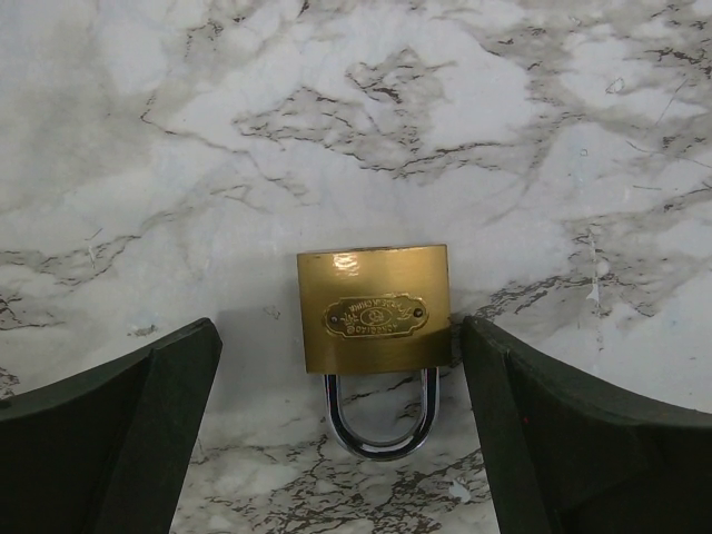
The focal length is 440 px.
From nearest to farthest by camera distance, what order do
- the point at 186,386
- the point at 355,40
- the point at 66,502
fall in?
the point at 66,502 → the point at 186,386 → the point at 355,40

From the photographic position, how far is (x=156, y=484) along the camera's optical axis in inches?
4.06

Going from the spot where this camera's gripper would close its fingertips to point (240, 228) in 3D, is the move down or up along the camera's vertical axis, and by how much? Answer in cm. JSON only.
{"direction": "up", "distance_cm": 3.4}

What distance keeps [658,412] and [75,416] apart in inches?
3.78

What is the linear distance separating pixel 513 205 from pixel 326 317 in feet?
0.24

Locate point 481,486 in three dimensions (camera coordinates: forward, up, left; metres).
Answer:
(0.158, -0.078, -0.044)

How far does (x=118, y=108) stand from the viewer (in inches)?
5.78

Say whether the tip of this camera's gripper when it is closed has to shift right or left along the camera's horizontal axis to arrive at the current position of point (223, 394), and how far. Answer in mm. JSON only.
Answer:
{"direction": "left", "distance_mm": 42}

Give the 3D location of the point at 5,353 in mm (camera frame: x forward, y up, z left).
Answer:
(154, -29, 127)

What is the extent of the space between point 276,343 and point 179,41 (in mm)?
107

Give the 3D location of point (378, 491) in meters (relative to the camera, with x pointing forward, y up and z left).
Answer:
(0.158, -0.079, -0.007)

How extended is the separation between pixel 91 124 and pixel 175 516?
0.469 feet

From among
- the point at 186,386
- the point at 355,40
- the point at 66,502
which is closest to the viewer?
the point at 66,502

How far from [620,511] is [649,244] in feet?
0.38

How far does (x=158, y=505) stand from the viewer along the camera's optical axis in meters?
0.10

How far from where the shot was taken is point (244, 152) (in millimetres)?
148

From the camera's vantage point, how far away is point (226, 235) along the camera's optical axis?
0.493 ft

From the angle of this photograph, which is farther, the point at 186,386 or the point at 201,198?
the point at 201,198

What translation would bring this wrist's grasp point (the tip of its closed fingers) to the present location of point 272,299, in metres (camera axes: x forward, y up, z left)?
(0.003, 0.009, 0.023)

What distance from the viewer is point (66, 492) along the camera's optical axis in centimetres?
7.2

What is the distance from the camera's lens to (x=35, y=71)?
5.75 inches

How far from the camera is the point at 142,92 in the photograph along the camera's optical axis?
146mm

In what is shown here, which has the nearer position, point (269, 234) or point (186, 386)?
point (186, 386)

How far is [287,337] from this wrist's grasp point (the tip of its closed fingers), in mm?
19

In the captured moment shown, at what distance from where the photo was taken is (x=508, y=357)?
10.5 centimetres

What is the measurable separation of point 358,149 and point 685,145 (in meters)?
0.11

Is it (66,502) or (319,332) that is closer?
(66,502)
